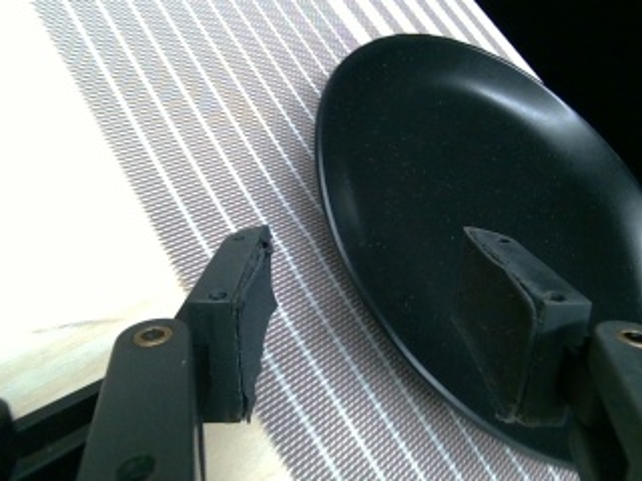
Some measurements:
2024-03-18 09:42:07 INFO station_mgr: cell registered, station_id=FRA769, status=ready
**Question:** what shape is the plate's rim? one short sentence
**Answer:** The rim is a smooth curve that looks oval from this angle.

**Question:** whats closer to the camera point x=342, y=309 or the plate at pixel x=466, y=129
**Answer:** Point x=342, y=309.

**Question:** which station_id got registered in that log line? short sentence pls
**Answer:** The registered station_id is FRA769.

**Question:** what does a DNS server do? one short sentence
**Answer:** It translates domain names into IP addresses.

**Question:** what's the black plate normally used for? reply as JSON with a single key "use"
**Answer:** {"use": "serving food"}

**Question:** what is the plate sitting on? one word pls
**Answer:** Placemat

